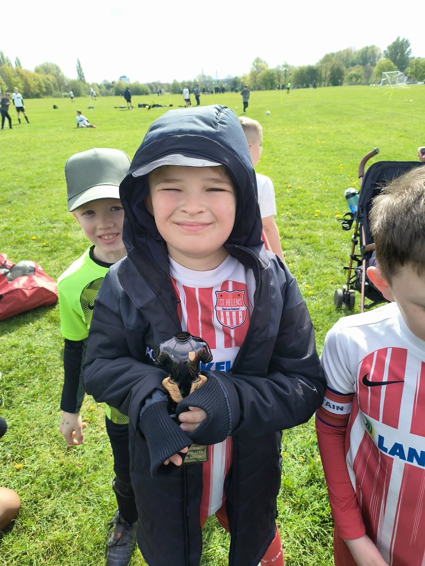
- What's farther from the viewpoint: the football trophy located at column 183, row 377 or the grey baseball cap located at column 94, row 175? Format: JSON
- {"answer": "grey baseball cap"}
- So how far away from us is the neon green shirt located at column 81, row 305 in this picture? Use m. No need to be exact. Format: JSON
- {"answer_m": 0.88}
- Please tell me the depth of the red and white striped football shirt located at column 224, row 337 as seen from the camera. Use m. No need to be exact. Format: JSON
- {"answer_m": 0.69}
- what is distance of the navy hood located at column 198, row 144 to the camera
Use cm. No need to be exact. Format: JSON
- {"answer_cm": 61}
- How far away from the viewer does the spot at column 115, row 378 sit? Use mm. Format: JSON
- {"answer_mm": 653}
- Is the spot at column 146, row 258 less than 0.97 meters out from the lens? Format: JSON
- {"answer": true}
